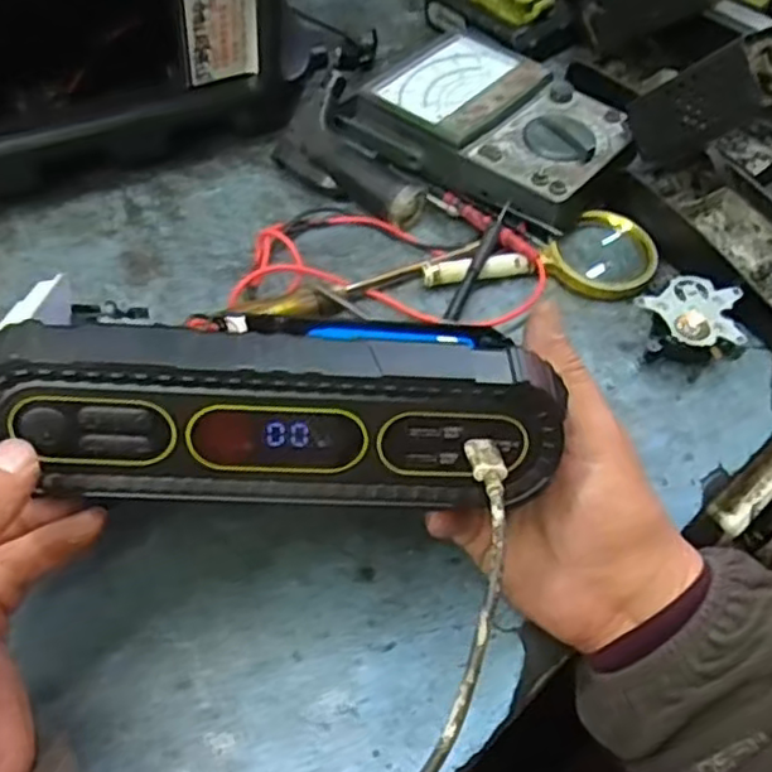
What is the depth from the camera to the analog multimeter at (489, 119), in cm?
55.8
